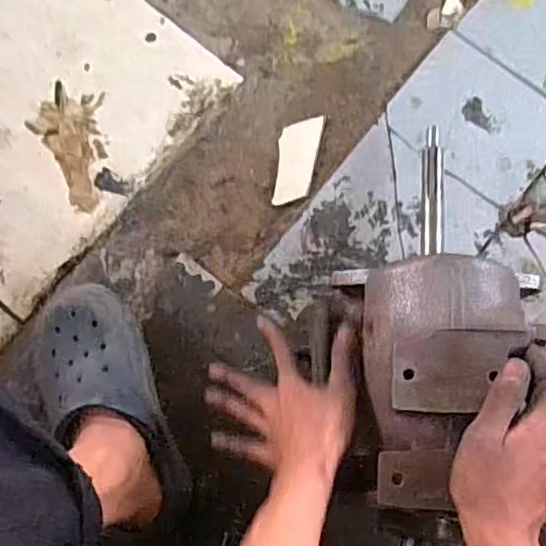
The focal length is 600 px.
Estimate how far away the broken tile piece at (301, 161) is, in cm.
71.6
